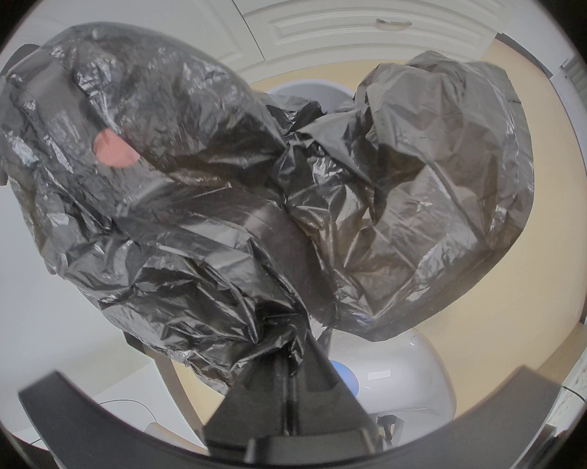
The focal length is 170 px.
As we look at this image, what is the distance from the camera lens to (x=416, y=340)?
0.635 ft

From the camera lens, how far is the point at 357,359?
19.7 centimetres

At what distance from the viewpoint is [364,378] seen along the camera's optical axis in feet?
0.599

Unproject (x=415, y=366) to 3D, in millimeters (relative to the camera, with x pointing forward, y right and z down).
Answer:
(174, 181, 190)

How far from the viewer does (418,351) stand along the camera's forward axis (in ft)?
0.603

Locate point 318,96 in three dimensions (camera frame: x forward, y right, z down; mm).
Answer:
(232, 43, -225)

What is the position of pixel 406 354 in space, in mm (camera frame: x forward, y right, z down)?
(185, 165, 170)

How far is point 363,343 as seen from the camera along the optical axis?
8.12 inches

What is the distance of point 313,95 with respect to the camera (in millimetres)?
232

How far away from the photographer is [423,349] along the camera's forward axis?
0.185 m

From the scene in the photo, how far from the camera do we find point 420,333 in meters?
0.203

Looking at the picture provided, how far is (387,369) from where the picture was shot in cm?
18.1
